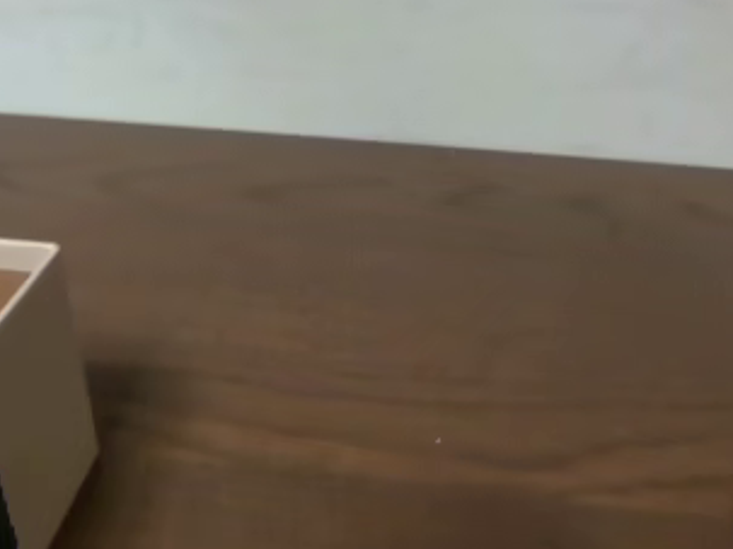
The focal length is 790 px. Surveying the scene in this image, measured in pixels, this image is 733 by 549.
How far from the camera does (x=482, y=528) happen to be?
0.306 meters

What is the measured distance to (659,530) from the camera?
12.07 inches

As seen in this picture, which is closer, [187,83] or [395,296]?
[395,296]

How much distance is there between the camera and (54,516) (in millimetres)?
293

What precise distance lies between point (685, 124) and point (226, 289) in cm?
36.4

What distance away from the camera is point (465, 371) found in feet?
1.261

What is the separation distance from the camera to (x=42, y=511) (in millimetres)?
282

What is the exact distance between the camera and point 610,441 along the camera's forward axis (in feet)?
1.141

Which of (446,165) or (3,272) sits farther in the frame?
(446,165)

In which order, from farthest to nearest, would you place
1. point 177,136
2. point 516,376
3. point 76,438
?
point 177,136, point 516,376, point 76,438

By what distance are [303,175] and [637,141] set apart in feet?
0.827

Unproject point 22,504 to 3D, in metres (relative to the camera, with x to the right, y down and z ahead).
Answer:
(-0.116, 0.077, 0.266)

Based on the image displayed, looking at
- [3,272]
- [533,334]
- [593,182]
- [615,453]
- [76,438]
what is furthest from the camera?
[593,182]

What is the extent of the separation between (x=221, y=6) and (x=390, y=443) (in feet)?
1.197

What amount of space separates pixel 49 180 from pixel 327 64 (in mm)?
213

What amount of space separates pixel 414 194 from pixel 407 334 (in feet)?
0.514

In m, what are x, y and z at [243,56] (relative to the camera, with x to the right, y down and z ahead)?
(-0.092, -0.162, 0.580)

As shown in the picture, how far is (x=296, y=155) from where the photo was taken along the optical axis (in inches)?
22.80

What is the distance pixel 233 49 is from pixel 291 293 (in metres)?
0.237

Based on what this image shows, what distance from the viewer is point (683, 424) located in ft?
1.174

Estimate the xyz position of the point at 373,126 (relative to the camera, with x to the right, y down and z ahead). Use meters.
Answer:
(0.006, -0.113, 0.599)

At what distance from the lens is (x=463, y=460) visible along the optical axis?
0.335 m

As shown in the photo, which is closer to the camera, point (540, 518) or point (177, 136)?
point (540, 518)
